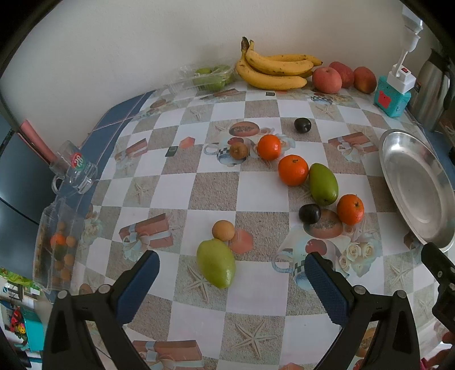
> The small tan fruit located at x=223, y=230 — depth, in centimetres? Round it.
~19 cm
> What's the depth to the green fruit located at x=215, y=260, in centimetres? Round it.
~16 cm
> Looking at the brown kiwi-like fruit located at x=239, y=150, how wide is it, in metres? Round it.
~0.03 m
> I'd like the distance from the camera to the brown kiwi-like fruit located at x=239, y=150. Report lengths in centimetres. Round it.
~24 cm
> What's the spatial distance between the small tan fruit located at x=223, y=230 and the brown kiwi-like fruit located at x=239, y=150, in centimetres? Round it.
~12 cm
